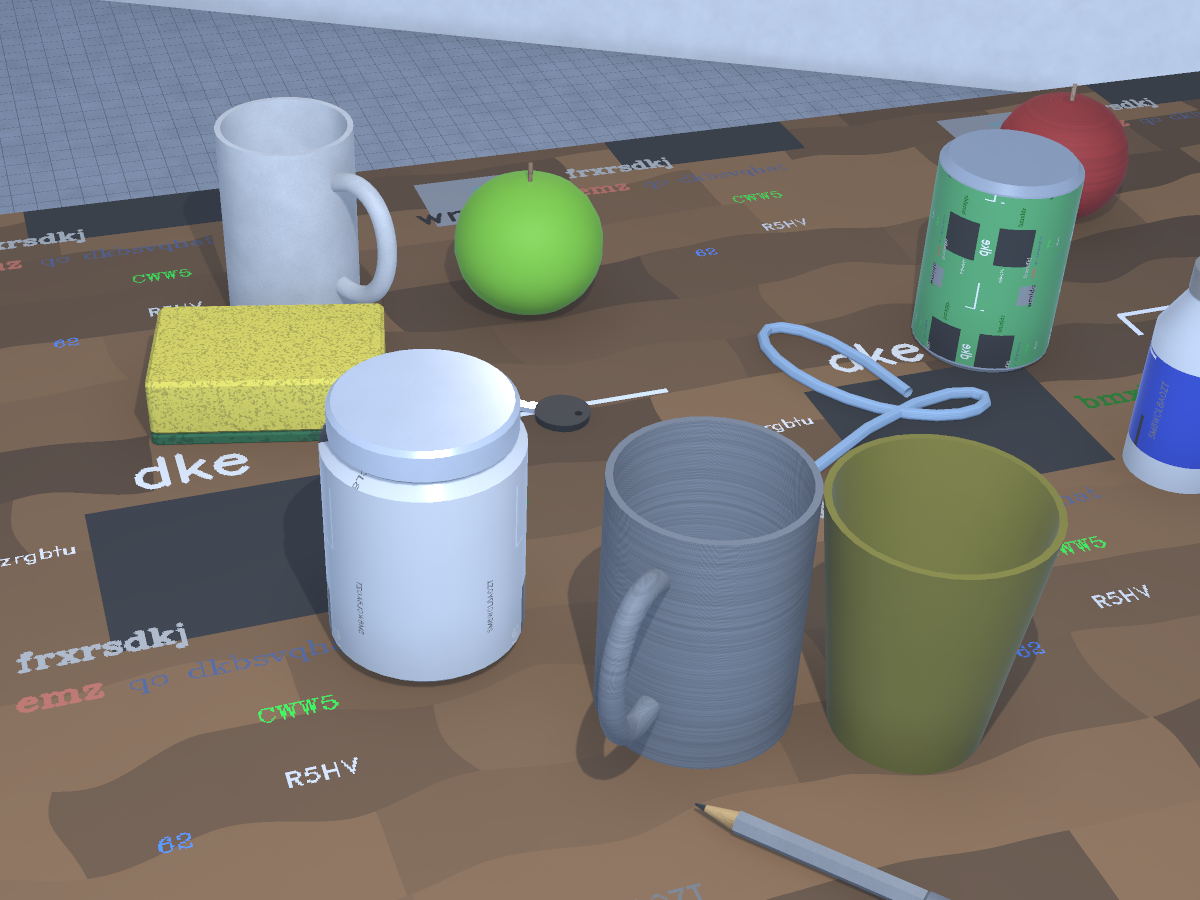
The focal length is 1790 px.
**Tell me if the sponge at column 253, row 369 is farther away than the jar at column 424, row 513. (Y/N)**
Y.

**Let me know the depth of the key at column 559, row 412. I need it in inches.**
Roughly 35.4 inches.

**How far off is the spot at column 1156, row 350 from whoever took this picture (inches)?**
Roughly 33.4 inches.

**What depth would a depth sensor at the camera report for the spot at column 418, row 440 (inches)?**
Roughly 26.6 inches.

**Guess how far the spot at column 484, row 633 is from the lens. I need it in inches.**
Roughly 28.7 inches.

